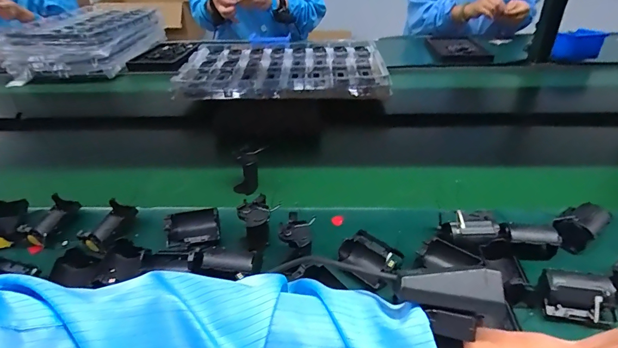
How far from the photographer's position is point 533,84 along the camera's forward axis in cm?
105.1

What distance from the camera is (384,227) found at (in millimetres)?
527

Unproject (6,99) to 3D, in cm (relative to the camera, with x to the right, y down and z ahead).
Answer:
(-84.6, -21.0, 105.2)

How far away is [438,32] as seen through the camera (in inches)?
53.05

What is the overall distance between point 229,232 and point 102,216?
0.200m

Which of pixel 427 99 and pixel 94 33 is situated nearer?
pixel 427 99

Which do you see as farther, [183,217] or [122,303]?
[183,217]

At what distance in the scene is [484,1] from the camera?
1.211 metres

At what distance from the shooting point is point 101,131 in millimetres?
850

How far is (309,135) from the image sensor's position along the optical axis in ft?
2.571

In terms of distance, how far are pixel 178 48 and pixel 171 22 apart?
801 mm

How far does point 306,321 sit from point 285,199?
385mm

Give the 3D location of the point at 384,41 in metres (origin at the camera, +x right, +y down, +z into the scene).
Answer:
(0.258, -0.456, 1.288)

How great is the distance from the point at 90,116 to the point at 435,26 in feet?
3.707

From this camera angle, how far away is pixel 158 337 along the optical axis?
230 millimetres

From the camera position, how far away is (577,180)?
62.7 centimetres

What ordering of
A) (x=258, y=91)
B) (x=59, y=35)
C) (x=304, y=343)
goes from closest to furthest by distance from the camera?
1. (x=304, y=343)
2. (x=258, y=91)
3. (x=59, y=35)

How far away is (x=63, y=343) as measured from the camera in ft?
0.657

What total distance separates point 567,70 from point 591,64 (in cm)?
7.8

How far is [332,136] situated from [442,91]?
385 mm

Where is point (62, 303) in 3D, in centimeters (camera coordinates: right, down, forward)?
(-13.7, 7.2, 20.8)

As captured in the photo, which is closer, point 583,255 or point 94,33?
point 583,255

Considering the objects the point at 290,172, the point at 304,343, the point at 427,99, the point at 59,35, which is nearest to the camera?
the point at 304,343
